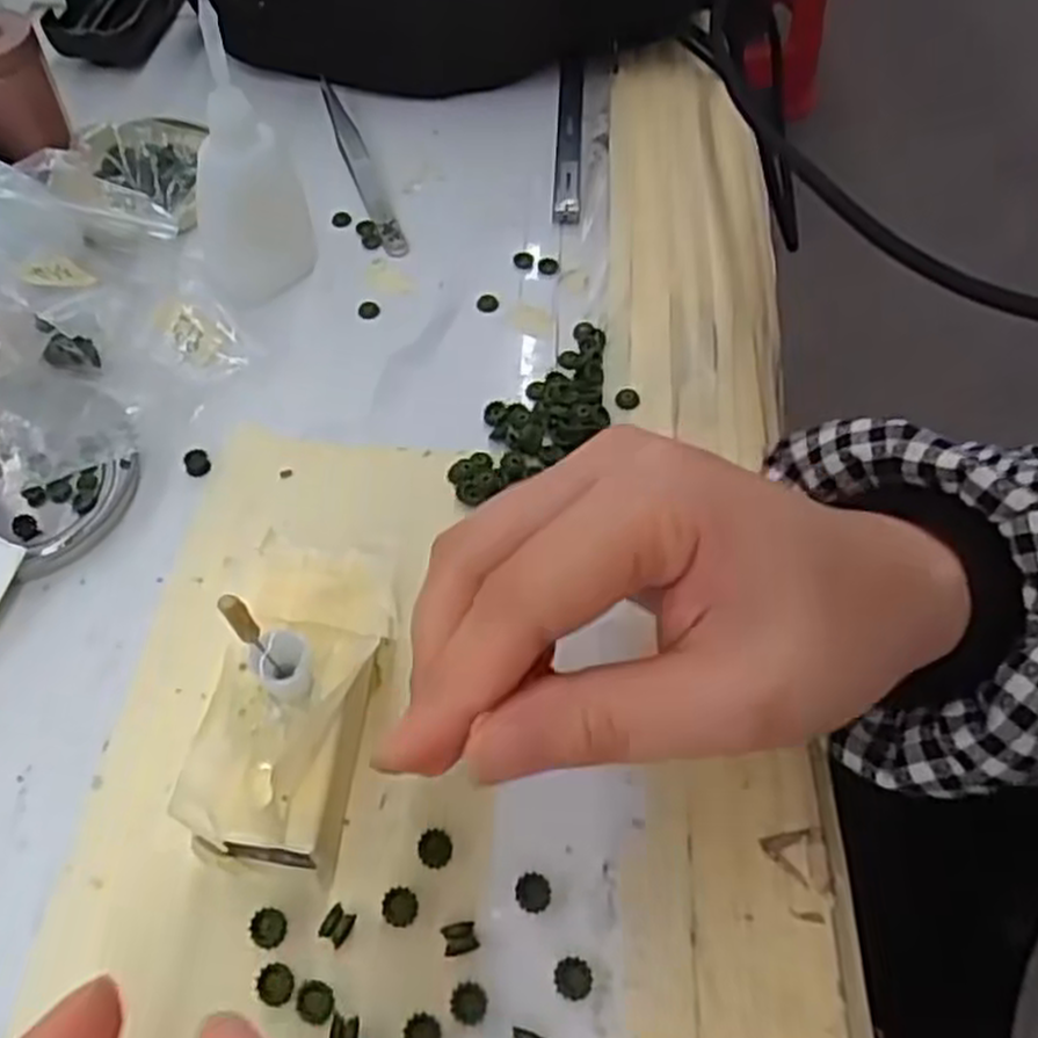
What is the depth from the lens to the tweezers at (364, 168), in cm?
41.1
